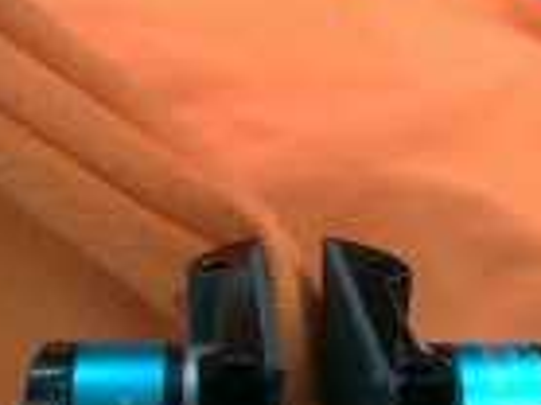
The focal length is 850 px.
Pixel (317, 40) sits 0.318 m from the camera.
Of pixel (99, 220) and pixel (145, 25), the one sitting further away is pixel (145, 25).
The distance separating pixel (145, 25) and pixel (449, 325) is roughly 0.143 m.
